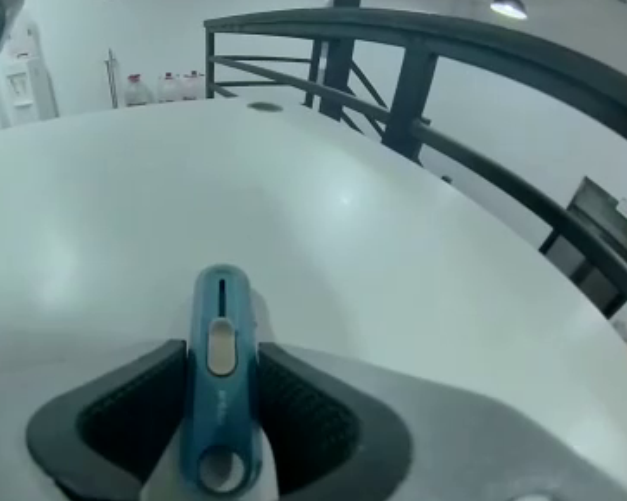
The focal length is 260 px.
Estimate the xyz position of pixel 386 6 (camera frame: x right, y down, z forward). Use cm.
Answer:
(129.5, -327.1, 285.4)

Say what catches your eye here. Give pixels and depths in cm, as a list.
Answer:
- teal knife (221, 372): 9.7 cm

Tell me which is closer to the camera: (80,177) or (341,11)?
(80,177)

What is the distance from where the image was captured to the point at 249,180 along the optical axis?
221 mm

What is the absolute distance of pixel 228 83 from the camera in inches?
58.82

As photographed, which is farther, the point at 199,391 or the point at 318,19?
the point at 318,19

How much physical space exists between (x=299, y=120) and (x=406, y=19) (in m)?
0.35

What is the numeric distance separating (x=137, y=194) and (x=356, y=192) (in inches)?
7.54

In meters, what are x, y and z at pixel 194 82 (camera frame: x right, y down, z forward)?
(-1.242, -1.910, 2.339)

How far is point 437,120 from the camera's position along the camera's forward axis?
3.90 metres

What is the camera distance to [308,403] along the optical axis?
0.08 meters

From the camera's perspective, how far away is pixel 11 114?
1167 millimetres

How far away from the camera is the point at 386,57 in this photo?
3363mm

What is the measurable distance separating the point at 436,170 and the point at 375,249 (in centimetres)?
505.3

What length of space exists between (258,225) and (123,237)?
93 millimetres

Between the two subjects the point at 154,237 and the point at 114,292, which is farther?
the point at 154,237

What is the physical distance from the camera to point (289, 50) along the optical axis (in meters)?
2.63

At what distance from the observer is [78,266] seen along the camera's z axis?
114 mm
